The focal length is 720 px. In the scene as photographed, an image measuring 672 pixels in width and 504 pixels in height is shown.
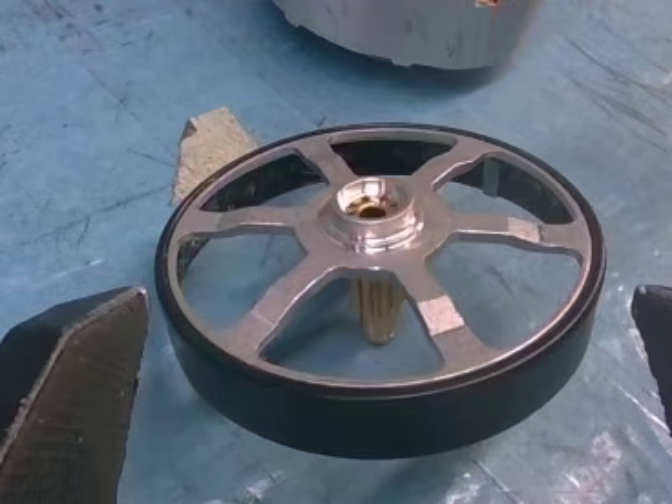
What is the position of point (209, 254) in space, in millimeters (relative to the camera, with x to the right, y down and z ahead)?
(-28, 1, 161)

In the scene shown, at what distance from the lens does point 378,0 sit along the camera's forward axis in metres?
0.204

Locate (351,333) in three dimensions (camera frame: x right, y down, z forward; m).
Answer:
(0.003, 0.017, 0.154)

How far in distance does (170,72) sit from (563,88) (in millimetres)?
126

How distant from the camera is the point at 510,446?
14.1 centimetres

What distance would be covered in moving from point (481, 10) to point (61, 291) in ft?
0.446

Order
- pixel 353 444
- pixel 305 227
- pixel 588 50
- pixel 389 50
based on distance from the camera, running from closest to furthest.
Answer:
pixel 353 444
pixel 305 227
pixel 389 50
pixel 588 50

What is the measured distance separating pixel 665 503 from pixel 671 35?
203 millimetres

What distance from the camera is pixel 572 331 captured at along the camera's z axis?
0.381 feet

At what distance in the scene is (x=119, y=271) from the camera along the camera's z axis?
154mm

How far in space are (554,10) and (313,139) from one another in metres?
0.153

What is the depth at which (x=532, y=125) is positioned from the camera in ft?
0.723

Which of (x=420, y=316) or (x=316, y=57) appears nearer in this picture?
(x=420, y=316)

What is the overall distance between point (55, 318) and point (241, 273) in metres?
0.077

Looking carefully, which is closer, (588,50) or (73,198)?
(73,198)

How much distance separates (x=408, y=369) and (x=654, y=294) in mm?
62

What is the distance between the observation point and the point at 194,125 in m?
0.192

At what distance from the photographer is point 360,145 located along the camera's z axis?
0.558 ft

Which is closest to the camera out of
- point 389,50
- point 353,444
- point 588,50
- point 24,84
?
point 353,444

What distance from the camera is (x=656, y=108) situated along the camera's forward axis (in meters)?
0.240

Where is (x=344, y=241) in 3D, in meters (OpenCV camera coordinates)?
(0.001, -0.002, 0.132)

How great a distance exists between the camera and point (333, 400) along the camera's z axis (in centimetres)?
10.8

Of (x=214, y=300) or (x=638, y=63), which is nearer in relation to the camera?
(x=214, y=300)
